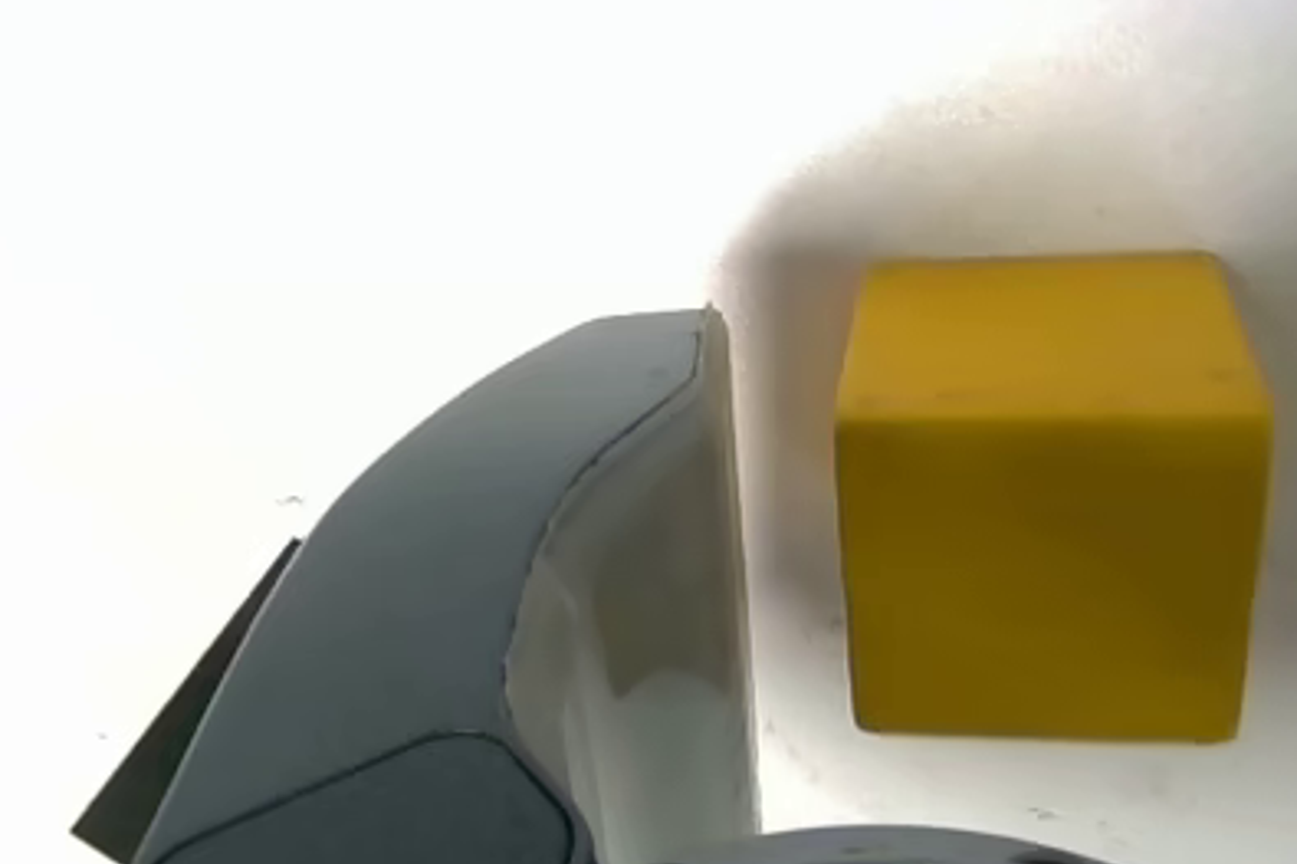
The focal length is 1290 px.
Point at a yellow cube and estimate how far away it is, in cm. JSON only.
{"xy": [1055, 422], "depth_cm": 12.0}
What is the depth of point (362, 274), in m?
0.172
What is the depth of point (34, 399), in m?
0.194
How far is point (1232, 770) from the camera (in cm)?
18.5
